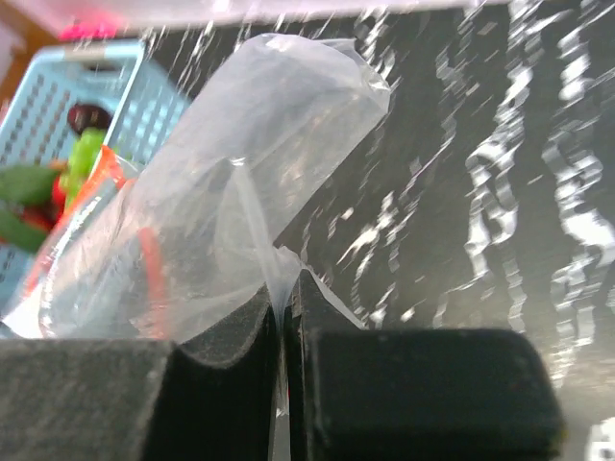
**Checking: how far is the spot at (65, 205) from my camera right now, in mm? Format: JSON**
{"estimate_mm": 359}

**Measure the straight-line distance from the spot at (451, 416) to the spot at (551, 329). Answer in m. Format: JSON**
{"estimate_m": 0.234}

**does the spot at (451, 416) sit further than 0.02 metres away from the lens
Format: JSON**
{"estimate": true}

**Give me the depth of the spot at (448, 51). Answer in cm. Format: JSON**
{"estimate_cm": 30.2}

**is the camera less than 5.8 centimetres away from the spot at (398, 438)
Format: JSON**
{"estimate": true}

